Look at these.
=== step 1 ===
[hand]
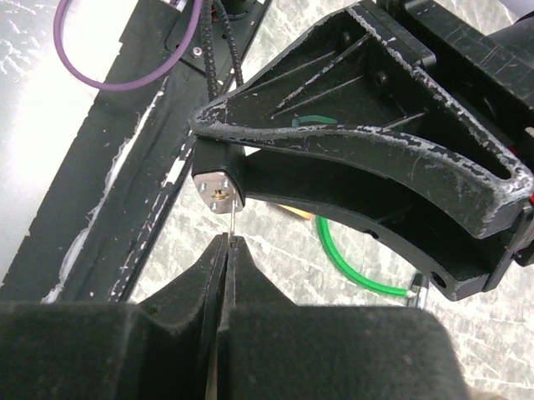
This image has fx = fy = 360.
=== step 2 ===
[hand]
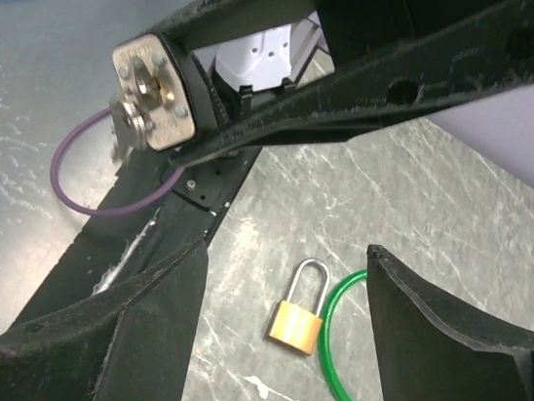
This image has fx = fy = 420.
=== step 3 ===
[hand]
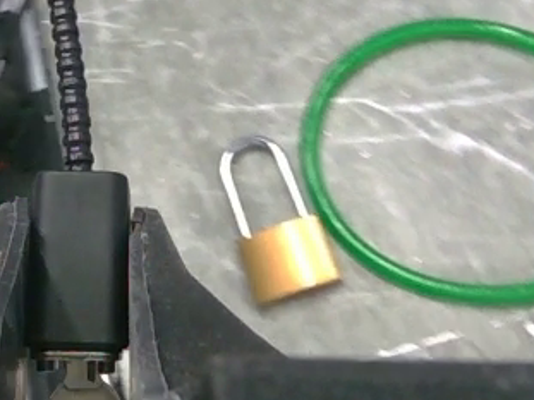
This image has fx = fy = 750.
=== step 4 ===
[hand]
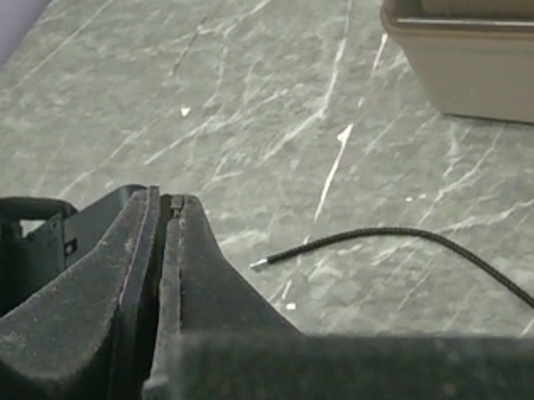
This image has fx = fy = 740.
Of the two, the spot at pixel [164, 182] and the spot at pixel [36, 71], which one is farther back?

the spot at pixel [36, 71]

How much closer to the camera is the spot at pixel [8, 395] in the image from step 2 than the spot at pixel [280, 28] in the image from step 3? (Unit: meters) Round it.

0.50 m

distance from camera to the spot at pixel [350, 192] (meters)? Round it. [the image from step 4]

0.60 m

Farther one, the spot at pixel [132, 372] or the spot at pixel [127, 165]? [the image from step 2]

the spot at pixel [127, 165]

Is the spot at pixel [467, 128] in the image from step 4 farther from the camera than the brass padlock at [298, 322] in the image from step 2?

yes

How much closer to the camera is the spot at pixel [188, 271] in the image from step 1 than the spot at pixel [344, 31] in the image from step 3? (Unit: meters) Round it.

0.45 m

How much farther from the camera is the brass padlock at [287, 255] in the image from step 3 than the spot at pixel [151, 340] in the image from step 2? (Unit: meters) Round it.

0.40 m

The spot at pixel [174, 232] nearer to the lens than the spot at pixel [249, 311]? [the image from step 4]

no

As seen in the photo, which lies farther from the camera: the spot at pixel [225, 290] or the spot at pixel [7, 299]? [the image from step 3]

the spot at pixel [225, 290]

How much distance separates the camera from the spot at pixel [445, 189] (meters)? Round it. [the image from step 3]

0.51 m

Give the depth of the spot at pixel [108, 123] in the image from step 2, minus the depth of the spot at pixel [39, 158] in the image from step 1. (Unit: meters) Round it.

0.16 m

